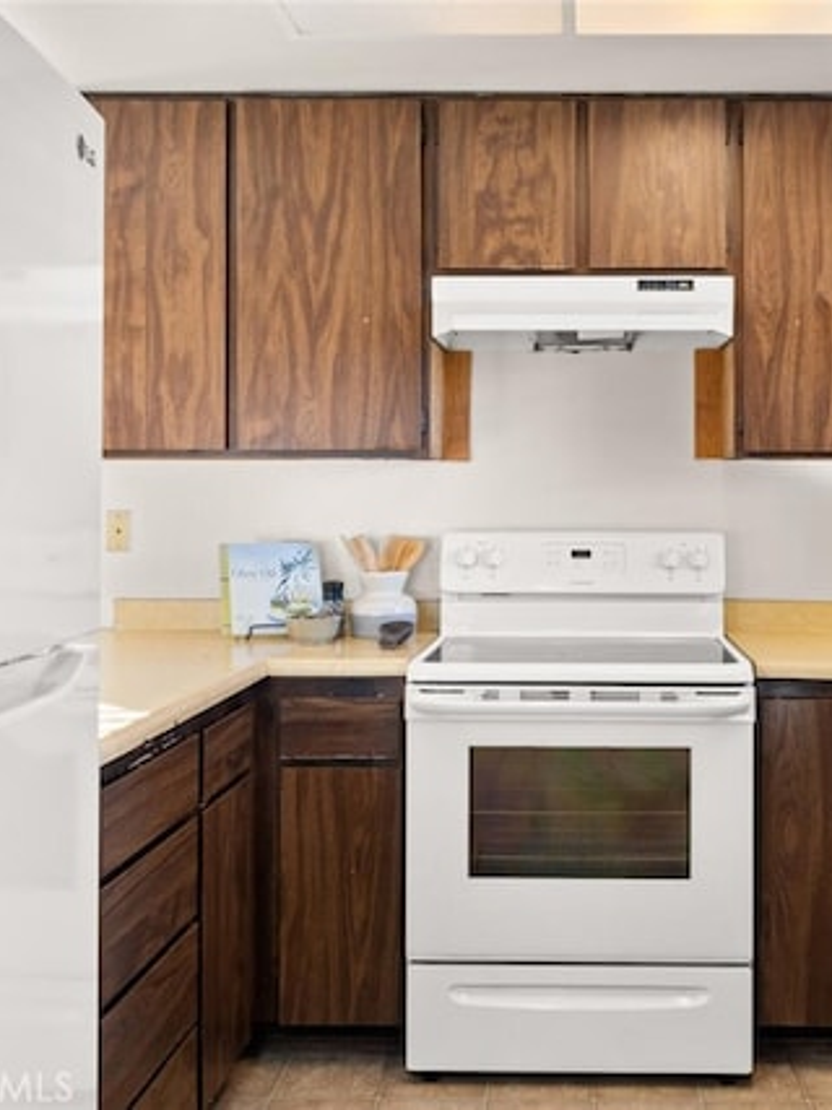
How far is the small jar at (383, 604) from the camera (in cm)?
299.4
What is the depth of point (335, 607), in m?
2.96
